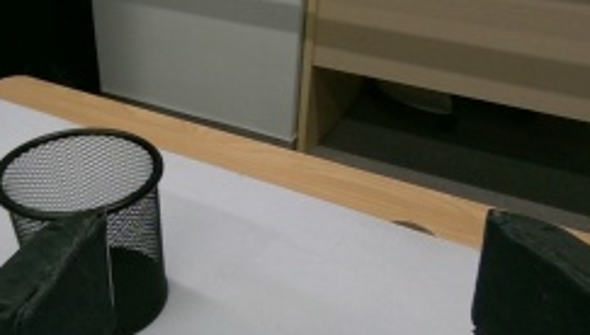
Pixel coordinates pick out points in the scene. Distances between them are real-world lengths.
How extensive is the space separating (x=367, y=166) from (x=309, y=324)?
1395mm

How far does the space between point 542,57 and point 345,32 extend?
0.482 metres

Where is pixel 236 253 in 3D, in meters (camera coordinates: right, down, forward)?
(-0.042, 0.062, 0.374)

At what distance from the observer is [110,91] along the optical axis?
6.290ft

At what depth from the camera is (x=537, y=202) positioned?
5.182ft

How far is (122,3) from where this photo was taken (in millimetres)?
1706

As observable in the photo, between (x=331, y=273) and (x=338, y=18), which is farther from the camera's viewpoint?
(x=338, y=18)

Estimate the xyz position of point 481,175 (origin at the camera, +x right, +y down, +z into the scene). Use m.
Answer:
(0.572, 0.030, 1.690)

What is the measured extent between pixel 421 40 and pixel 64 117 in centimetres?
103.5

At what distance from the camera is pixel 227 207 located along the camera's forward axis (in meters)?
0.421

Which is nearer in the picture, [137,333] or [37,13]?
[137,333]

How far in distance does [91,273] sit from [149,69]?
179.5 centimetres

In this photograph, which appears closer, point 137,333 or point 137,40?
point 137,333

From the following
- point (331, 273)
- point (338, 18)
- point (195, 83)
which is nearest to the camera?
point (331, 273)

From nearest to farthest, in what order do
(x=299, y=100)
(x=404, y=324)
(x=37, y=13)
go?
(x=404, y=324), (x=37, y=13), (x=299, y=100)

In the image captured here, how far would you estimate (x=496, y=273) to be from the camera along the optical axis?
9.4 cm

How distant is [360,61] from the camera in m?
1.498

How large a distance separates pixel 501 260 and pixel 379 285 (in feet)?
0.897

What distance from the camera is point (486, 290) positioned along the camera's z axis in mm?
97

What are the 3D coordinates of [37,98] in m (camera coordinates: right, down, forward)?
(-0.311, -0.084, 0.620)

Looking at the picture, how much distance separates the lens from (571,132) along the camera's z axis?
1976 millimetres

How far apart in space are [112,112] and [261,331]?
1.237ft

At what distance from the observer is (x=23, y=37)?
4.100ft
